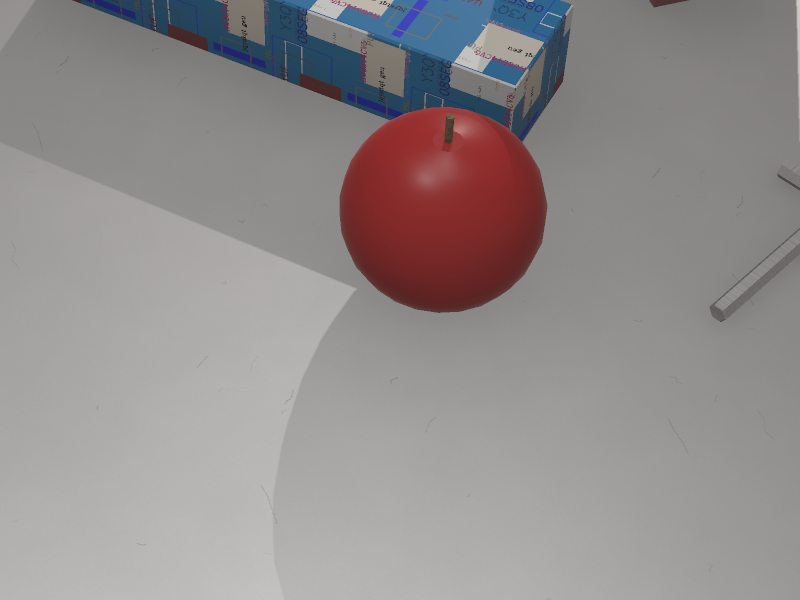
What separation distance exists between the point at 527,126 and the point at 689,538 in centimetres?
17.0

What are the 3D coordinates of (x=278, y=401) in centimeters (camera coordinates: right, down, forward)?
(-3.7, 3.1, 52.9)

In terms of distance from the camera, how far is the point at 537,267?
56.8cm

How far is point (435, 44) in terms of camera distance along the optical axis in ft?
1.911

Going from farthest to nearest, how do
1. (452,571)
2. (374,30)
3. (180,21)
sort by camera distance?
(180,21), (374,30), (452,571)

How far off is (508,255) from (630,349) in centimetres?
5.6

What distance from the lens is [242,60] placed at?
0.625 meters

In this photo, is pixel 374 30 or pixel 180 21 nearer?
pixel 374 30

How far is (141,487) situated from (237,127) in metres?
0.154

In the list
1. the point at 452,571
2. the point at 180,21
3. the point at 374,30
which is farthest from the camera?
the point at 180,21

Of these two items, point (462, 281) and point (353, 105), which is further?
point (353, 105)

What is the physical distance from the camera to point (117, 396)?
528 millimetres

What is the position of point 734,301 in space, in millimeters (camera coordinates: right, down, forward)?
(107, 0, 554)

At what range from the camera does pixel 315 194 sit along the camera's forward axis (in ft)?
1.924

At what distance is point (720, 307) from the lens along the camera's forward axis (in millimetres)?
552

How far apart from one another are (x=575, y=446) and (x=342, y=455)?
7.0cm

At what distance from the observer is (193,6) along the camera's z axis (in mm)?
617

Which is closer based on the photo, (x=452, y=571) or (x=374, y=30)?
(x=452, y=571)

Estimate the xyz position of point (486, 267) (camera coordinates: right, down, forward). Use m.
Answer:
(0.026, -0.010, 0.519)

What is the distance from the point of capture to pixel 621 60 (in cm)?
63.6

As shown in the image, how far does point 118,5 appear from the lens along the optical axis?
63.6 centimetres

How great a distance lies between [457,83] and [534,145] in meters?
0.041

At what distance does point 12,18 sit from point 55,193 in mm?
93
